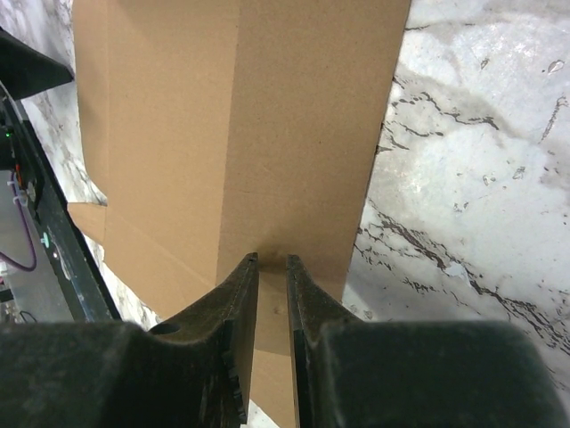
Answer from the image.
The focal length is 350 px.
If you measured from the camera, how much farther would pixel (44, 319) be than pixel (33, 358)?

roughly 58.7cm

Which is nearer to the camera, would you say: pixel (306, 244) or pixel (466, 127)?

pixel (466, 127)

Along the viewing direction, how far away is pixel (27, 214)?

roughly 56.6cm

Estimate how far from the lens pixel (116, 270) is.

roughly 33.0cm

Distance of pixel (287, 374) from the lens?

roughly 19.6cm

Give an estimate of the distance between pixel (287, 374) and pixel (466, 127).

roughly 15.5cm

